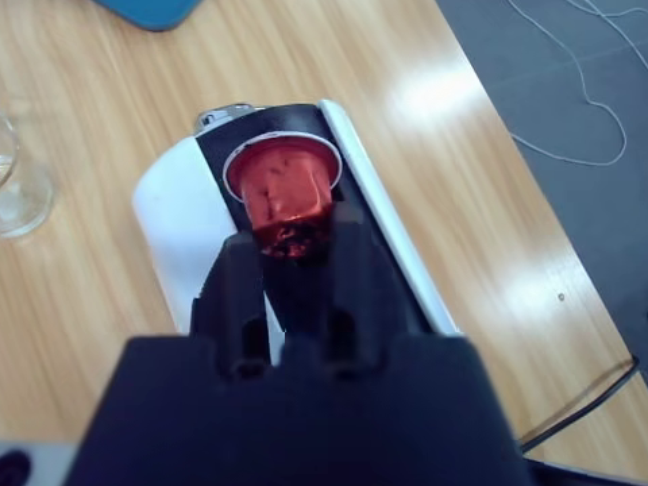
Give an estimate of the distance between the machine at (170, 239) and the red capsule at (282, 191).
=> Somewhere around 2.1 inches.
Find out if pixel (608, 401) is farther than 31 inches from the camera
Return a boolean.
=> False
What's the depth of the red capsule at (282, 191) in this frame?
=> It's about 4.4 inches away.
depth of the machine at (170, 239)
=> The machine at (170, 239) sits about 5.6 inches away.
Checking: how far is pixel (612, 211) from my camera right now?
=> The depth is 64.4 inches.
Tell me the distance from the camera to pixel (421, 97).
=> 18.0 inches from the camera.
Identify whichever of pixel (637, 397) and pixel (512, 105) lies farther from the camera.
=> Looks like pixel (512, 105).
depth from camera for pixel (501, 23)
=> Looks like 67.6 inches.
